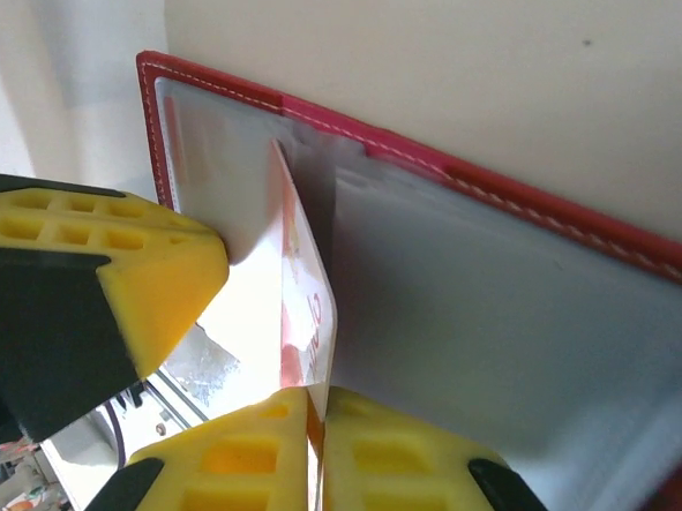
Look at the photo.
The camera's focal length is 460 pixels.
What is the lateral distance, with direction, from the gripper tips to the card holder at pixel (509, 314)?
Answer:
0.032 meters right
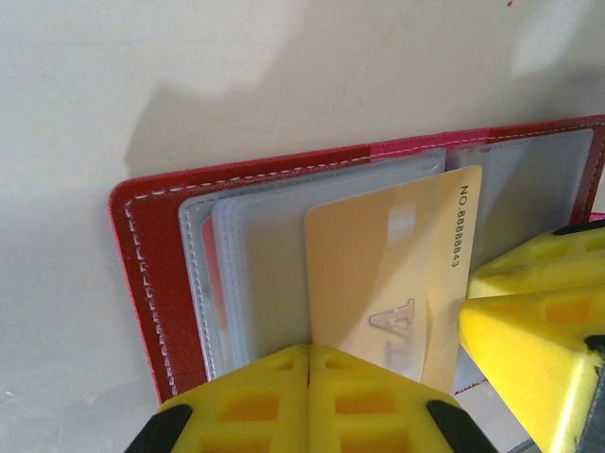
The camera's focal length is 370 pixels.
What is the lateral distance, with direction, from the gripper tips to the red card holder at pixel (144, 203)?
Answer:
0.031 meters left
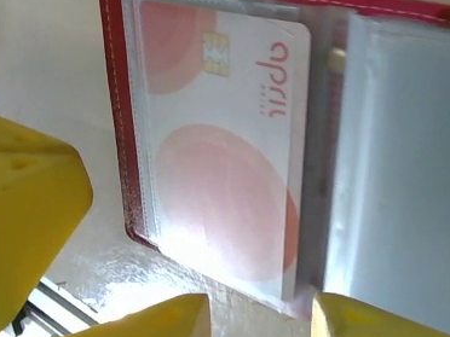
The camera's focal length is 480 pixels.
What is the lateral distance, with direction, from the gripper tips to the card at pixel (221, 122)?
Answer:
0.011 meters left
